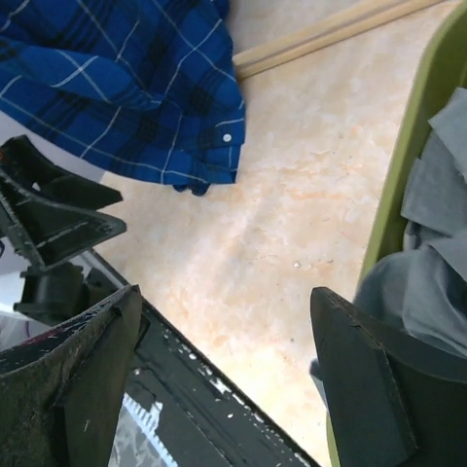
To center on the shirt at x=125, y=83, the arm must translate left.
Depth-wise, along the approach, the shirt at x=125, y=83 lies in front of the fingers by 0.344 m.
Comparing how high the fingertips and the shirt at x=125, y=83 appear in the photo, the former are lower.
